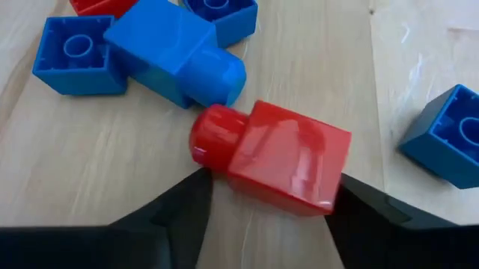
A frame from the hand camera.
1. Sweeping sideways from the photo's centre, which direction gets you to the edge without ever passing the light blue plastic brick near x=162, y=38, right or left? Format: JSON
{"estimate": "right"}
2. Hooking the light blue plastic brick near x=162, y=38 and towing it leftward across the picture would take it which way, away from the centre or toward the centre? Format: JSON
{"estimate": "away from the centre"}
